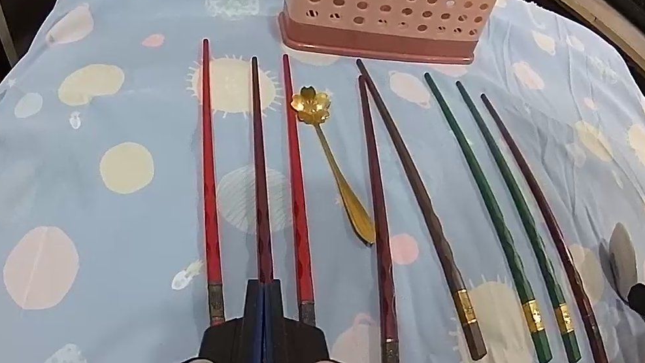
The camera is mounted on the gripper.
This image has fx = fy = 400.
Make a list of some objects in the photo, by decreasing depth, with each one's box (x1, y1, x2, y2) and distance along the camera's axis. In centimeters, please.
- gold spoon: [291, 86, 376, 245]; 26.7 cm
- red chopstick: [251, 57, 273, 284]; 20.9 cm
- red chopstick: [283, 54, 316, 325]; 20.8 cm
- red chopstick: [201, 39, 225, 325]; 18.9 cm
- dark brown chopstick: [356, 60, 487, 360]; 18.1 cm

